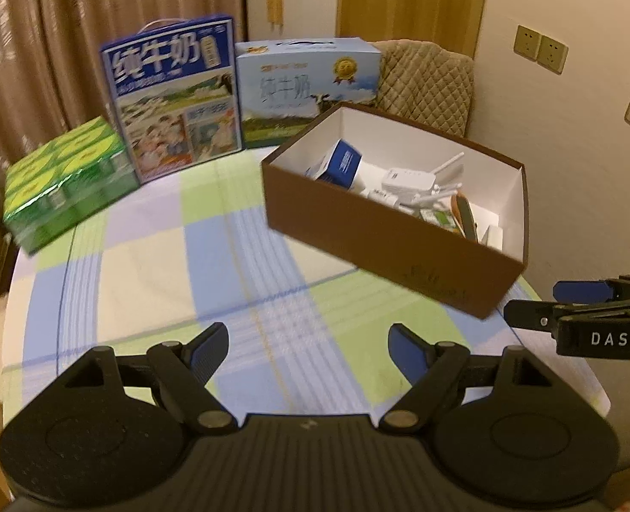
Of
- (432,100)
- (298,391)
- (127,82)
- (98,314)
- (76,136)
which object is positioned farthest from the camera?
(432,100)

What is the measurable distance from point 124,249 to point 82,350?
17.3cm

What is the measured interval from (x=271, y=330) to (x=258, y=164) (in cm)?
34.2

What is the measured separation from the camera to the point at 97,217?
0.47 meters

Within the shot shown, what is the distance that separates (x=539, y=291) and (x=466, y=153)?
2.283 ft

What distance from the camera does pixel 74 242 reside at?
0.43 m

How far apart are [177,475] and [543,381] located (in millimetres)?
90

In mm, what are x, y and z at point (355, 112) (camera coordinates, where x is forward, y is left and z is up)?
(520, -72, 252)

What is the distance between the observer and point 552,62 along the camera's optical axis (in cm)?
56.1

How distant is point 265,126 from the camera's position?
0.58 metres

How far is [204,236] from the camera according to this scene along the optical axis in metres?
0.45

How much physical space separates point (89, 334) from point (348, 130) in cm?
53.7

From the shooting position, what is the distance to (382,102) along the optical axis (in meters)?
0.72

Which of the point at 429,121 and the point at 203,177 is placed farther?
the point at 429,121

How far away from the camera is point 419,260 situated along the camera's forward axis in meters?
0.36

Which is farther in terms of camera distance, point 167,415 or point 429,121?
point 429,121

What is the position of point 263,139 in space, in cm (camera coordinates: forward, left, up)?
(60.0, 10.2, 23.1)

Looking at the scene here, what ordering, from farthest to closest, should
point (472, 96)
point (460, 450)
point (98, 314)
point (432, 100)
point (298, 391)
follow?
point (472, 96), point (432, 100), point (98, 314), point (298, 391), point (460, 450)

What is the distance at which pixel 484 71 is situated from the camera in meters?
0.79

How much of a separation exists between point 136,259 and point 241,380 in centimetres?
24.5

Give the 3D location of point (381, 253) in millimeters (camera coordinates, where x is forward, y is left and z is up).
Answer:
(379, -80, 4)

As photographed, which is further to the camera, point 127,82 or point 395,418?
point 127,82

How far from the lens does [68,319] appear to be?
0.34 meters
